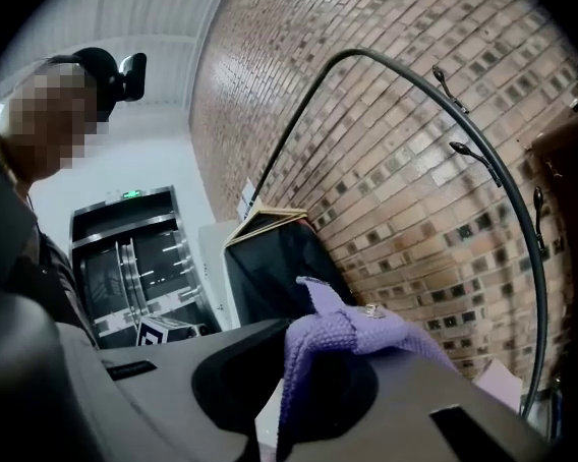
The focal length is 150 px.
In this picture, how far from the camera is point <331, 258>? Approx. 28.7 inches.
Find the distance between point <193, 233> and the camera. Approx. 91.8 inches.
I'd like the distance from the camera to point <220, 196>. Approx. 80.5 inches.
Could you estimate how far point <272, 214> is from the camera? Approx. 32.7 inches.
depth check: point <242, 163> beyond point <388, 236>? Yes.
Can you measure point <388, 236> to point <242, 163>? Approx. 50.2 inches.
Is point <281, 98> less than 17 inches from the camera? No.
